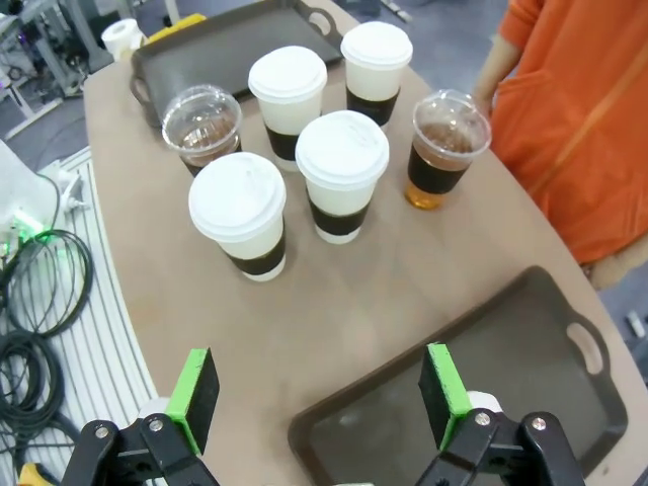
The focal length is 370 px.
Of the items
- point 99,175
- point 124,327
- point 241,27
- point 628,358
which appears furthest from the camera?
point 241,27

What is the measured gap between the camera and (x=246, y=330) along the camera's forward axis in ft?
1.414

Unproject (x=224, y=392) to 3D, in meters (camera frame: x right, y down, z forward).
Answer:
(-0.119, 0.166, 0.401)

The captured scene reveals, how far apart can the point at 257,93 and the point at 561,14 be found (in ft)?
1.471

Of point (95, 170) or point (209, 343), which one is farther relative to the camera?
point (95, 170)

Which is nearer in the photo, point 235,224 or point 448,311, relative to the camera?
point 235,224

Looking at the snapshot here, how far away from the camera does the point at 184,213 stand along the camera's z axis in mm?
496

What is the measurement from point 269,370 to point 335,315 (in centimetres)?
10.2

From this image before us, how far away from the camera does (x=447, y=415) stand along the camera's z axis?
3.87 inches

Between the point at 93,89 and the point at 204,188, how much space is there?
0.567 m

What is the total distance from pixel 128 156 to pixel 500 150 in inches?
25.42

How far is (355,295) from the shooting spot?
44.8 cm

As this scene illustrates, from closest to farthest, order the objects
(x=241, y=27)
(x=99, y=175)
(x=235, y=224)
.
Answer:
(x=235, y=224) < (x=99, y=175) < (x=241, y=27)

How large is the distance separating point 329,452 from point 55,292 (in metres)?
0.607

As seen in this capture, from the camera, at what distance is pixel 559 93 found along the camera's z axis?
0.433 meters

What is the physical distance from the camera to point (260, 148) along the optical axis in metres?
0.538

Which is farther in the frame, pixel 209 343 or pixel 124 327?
pixel 124 327

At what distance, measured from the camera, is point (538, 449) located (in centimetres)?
7.4

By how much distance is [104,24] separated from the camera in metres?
1.636

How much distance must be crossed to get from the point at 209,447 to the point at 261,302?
0.190 m

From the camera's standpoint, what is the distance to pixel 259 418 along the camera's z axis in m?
0.390

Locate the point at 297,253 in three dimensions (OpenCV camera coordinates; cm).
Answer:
(-3.5, 0.2, 47.0)

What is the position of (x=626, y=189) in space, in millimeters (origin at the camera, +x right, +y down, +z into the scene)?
(447, -92, 407)
